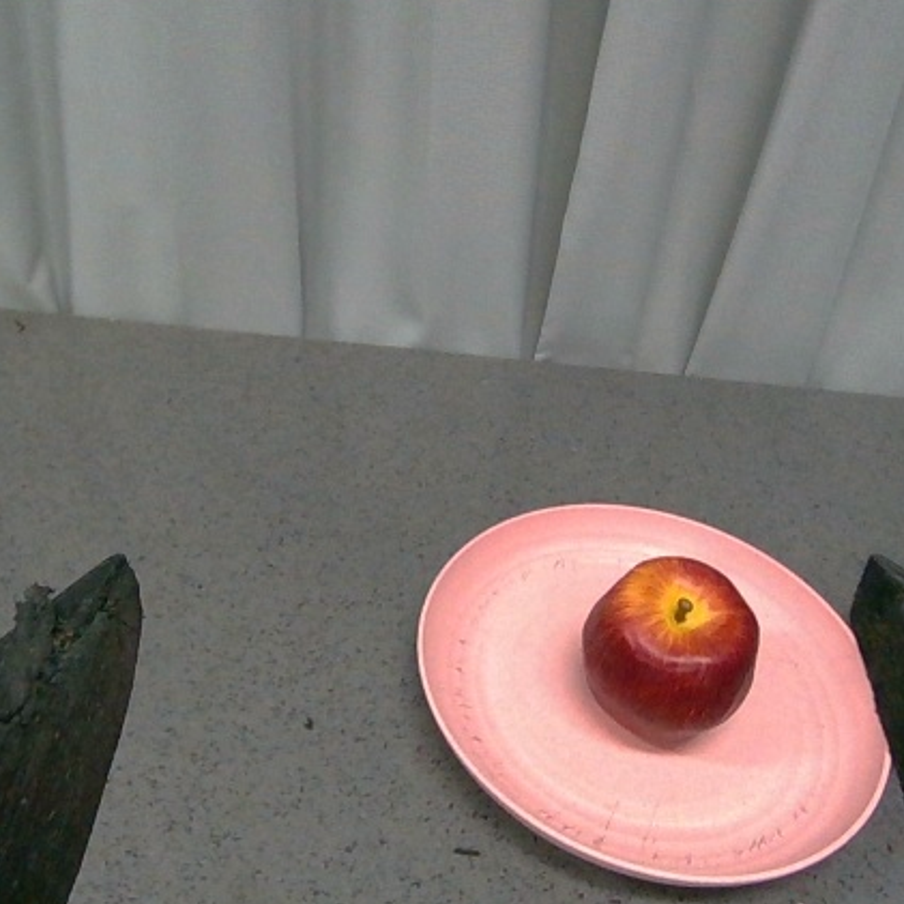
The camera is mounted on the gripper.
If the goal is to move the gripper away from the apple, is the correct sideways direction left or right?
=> left
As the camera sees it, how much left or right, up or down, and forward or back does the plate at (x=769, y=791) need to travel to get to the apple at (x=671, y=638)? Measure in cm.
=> 5.1 to the left, 7.4 up, 1.4 back
